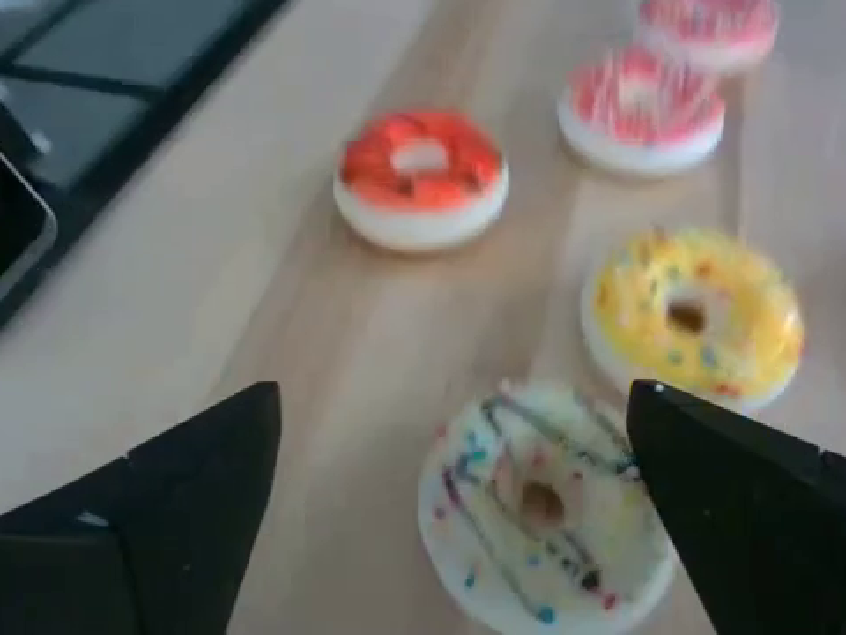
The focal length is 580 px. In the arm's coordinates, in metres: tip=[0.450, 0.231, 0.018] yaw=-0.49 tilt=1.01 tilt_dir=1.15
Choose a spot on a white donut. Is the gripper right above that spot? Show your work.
White donut: pixel (545, 503)
Where the gripper would land: (471, 425)
Gap right in the picture ~ 0.012 m
Gap up in the picture ~ -0.015 m
Picture right, in the arm's axes = (cos(yaw), sin(yaw)) = (cos(-0.49), sin(-0.49)) = (0.882, -0.471)
Picture up, in the arm's axes = (-sin(yaw), cos(yaw)) = (0.471, 0.882)
Move = gap right * picture right + gap up * picture up = 0.012 * (0.882, -0.471) + (-0.015) * (0.471, 0.882) = (0.004, -0.019) m
Target = tip + move = (0.450, 0.231) + (0.004, -0.019) = (0.454, 0.212) m
Distance to move = sqrt(0.004**2 + (-0.019)**2) = 0.019 m
Lined up (within 0.02 m)? 0.019 < 0.02, so yes
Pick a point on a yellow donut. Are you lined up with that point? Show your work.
Yellow donut: pixel (693, 314)
Where the gripper would land: (471, 425)
Gap right in the picture ~ 0.053 m
Gap up in the picture ~ 0.030 m
Picture right, in the arm's axes = (cos(yaw), sin(yaw)) = (cos(-0.49), sin(-0.49)) = (0.882, -0.471)
Picture up, in the arm's axes = (-sin(yaw), cos(yaw)) = (0.471, 0.882)
Move = gap right * picture right + gap up * picture up = 0.053 * (0.882, -0.471) + 0.030 * (0.471, 0.882) = (0.061, 0.001) m
Target = tip + move = (0.450, 0.231) + (0.061, 0.001) = (0.511, 0.232) m
Distance to move = sqrt(0.061**2 + 0.001**2) = 0.061 m
Lined up (within 0.02 m)? 0.061 >= 0.02, so no
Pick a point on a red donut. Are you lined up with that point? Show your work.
Red donut: pixel (420, 177)
Where the gripper would land: (471, 425)
Gap right in the picture ~ -0.009 m
Gap up in the picture ~ 0.072 m
Picture right, in the arm's axes = (cos(yaw), sin(yaw)) = (cos(-0.49), sin(-0.49)) = (0.882, -0.471)
Picture up, in the arm's axes = (-sin(yaw), cos(yaw)) = (0.471, 0.882)
Move = gap right * picture right + gap up * picture up = -0.009 * (0.882, -0.471) + 0.072 * (0.471, 0.882) = (0.026, 0.068) m
Target = tip + move = (0.450, 0.231) + (0.026, 0.068) = (0.476, 0.299) m
Distance to move = sqrt(0.026**2 + 0.068**2) = 0.073 m
Lined up (within 0.02 m)? 0.073 >= 0.02, so no
